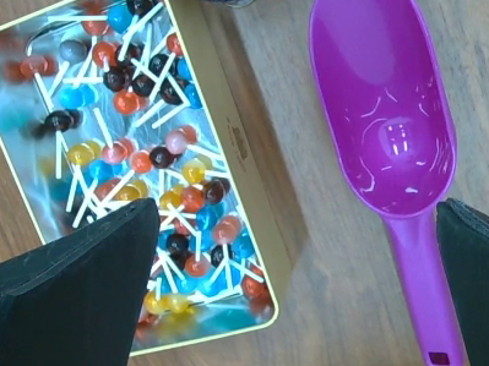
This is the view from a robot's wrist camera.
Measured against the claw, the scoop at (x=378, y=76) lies right.
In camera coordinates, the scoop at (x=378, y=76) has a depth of 24.4 centimeters.
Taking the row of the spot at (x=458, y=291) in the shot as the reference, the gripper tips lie above it.
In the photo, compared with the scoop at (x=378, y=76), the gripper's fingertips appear lower.
